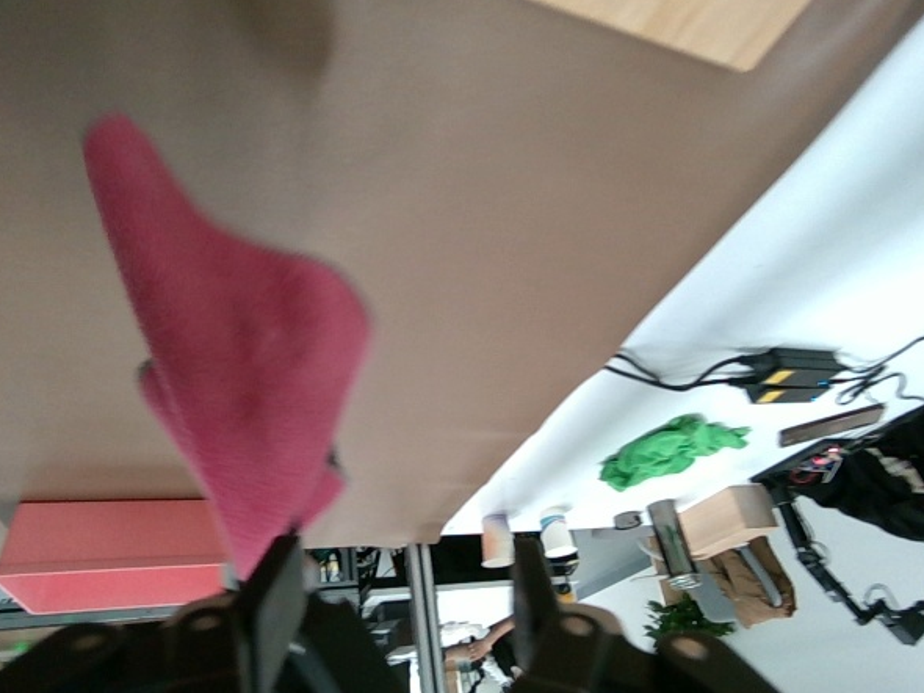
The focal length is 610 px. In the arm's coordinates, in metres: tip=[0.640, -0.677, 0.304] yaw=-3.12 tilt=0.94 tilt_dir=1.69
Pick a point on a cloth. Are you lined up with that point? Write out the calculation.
Cloth: at (245, 355)
Spot straight below the gripper: (347, 2)
Offset right in the picture ≈ -0.059 m
Offset up in the picture ≈ -0.041 m
Picture right, in the arm's axes = (cos(yaw), sin(yaw)) = (cos(-3.12), sin(-3.12)) = (-1.000, -0.022)
Picture up, in the arm's axes = (-sin(yaw), cos(yaw)) = (0.022, -1.000)
Move = offset right × picture right + offset up × picture up = -0.059 × (-1.000, -0.022) + (-0.041) × (0.022, -1.000) = (0.058, 0.042) m
Goal = tip + move = (0.640, -0.677) + (0.058, 0.042) = (0.698, -0.635) m
Distance to move = √(0.058² + 0.042²) = 0.072 m
Lined up (within 0.02 m)? 0.072 ≥ 0.02, so no
